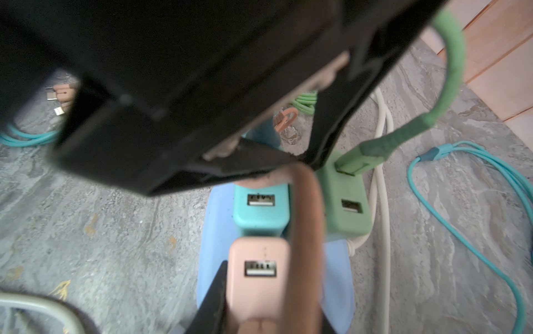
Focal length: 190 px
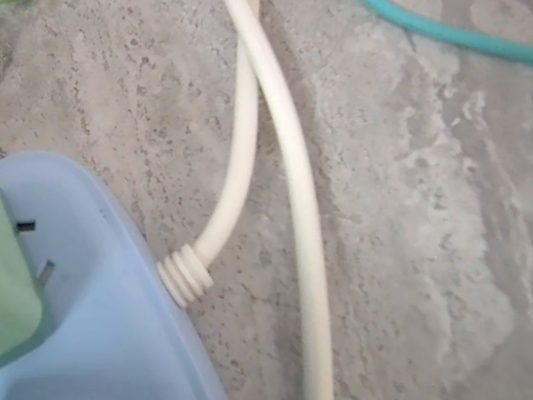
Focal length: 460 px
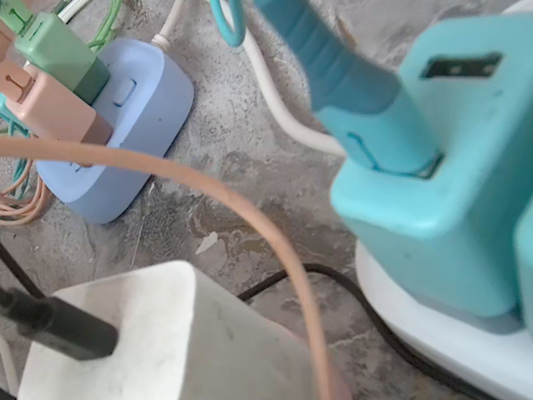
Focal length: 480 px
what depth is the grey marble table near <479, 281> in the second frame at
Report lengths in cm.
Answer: 12.8 centimetres.
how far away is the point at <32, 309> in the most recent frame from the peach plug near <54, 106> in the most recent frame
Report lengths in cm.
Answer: 16.2 centimetres.
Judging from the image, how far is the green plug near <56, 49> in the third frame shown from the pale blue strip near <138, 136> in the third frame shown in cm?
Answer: 6.7 centimetres.
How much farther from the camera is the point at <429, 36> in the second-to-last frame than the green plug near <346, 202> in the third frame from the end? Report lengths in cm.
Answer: 5.7 centimetres.
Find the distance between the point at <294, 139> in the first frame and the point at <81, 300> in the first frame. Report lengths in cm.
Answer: 20.3 centimetres.
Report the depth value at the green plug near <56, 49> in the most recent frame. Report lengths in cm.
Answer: 25.5 centimetres.
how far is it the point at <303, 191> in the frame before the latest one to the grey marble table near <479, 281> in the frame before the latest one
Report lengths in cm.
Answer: 4.2 centimetres.
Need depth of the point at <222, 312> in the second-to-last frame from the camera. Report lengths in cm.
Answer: 12.5 centimetres.
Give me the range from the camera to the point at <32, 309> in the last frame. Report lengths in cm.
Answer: 8.7 centimetres.
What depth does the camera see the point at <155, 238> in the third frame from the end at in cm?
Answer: 14.3 centimetres.
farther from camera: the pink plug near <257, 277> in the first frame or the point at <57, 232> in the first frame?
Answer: The point at <57, 232> in the first frame.
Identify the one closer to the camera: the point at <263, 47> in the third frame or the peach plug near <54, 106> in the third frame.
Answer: The peach plug near <54, 106> in the third frame.
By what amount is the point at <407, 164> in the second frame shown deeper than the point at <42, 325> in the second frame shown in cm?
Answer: 4.3 centimetres.
